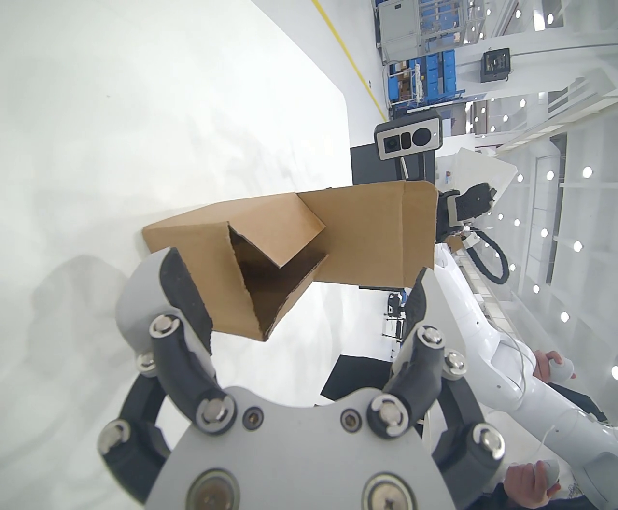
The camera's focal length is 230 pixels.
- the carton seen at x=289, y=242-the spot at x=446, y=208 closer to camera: The carton seen at x=289, y=242
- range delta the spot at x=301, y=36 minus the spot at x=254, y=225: 159.9 cm
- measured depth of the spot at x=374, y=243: 17.1 cm
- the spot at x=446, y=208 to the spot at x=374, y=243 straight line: 8.0 cm
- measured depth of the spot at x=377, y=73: 463.4 cm
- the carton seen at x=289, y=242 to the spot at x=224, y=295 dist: 5.2 cm
